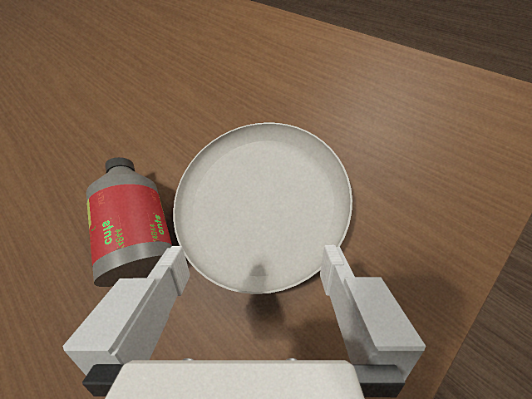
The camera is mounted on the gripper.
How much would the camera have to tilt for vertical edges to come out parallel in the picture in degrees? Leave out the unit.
67

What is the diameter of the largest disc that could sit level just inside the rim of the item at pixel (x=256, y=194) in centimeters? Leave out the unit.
19.8

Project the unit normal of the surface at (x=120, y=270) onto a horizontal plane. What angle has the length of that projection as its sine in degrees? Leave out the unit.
89

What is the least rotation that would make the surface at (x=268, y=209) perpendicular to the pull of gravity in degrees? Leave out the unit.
0

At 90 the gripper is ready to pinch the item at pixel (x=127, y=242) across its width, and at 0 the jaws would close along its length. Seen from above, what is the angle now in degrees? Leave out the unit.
65

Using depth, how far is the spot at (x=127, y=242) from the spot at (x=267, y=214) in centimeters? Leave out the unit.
13.9

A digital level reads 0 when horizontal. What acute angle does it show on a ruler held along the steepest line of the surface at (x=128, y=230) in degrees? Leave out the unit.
34

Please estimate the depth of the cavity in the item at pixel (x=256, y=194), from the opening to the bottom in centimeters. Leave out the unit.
1.8

